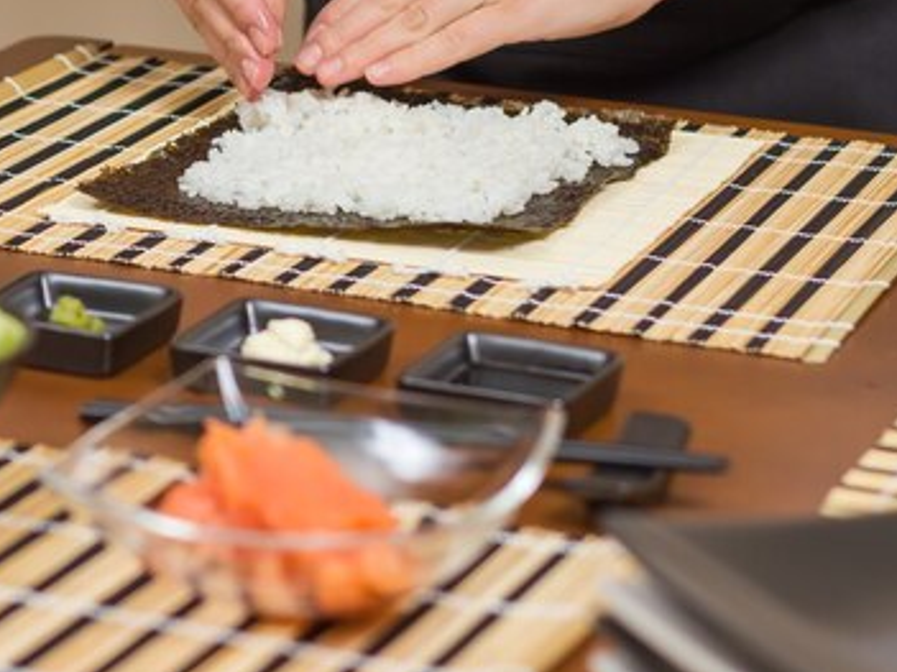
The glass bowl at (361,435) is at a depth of 122.6 cm.
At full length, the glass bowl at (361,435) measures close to 15.3 cm.
